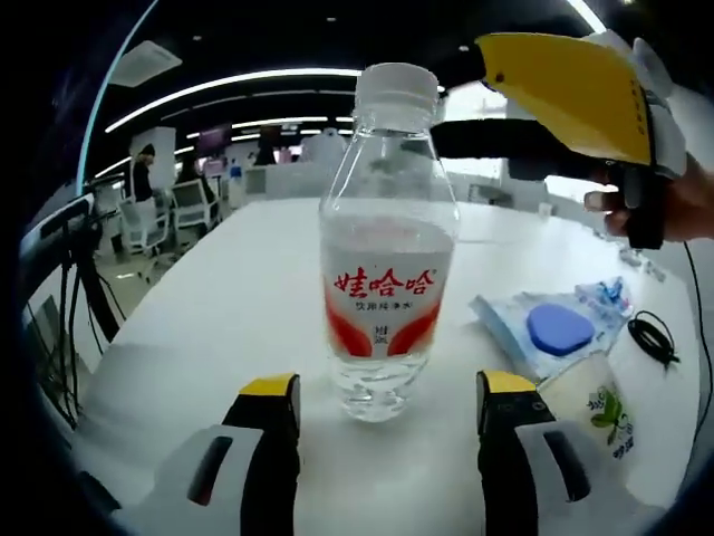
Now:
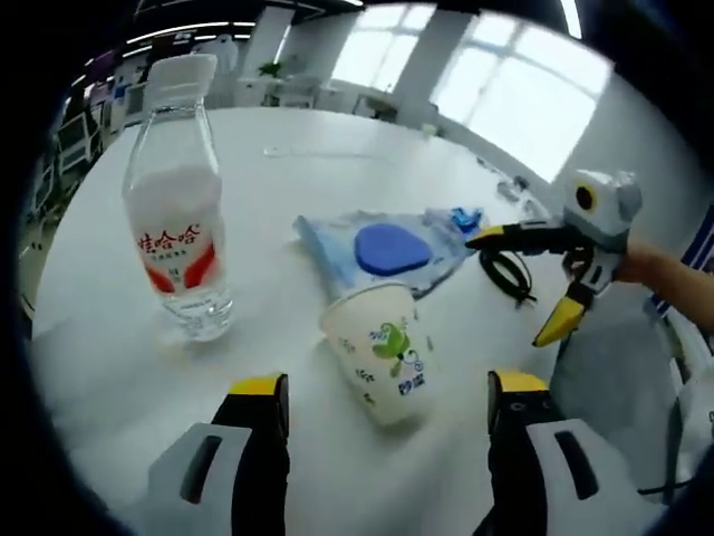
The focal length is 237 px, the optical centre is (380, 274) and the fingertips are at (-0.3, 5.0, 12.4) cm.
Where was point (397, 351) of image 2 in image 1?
[613, 417]
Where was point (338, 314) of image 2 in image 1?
[550, 392]
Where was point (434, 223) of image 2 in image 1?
[589, 299]
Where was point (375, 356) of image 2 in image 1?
[594, 426]
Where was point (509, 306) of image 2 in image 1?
[659, 371]
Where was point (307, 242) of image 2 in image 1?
[487, 323]
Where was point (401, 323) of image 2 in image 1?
[611, 389]
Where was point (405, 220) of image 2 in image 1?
[563, 299]
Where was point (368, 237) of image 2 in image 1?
[539, 317]
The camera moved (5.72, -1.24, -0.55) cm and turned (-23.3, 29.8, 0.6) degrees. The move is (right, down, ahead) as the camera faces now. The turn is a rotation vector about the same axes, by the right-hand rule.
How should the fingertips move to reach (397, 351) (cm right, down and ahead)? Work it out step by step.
Match in image 1: (613, 417)
Lens distortion: too large to triangulate
Depth ~ 13.0 cm
Right of the camera ~ 1.0 cm
Down from the camera ~ 4.4 cm
Offset = (right, down, depth) - fingertips = (1.0, 4.4, 13.0) - (-0.3, 5.0, 12.4) = (1.3, -0.6, 0.6) cm
Between the fingers? maybe
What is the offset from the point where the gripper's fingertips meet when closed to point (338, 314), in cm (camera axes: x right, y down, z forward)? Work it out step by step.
Match in image 1: (550, 392)
Lens distortion: too large to triangulate
Depth ~ 14.1 cm
Right of the camera = (x - centre x) * depth / focal length = (338 - 380) * 14.1 / 237 = -2.5 cm
Down from the camera = (y - centre y) * depth / focal length = (314 - 274) * 14.1 / 237 = 2.4 cm
Offset = (right, down, depth) - fingertips = (-2.5, 2.4, 14.1) - (-0.3, 5.0, 12.4) = (-2.2, -2.6, 1.7) cm
Between the fingers? no
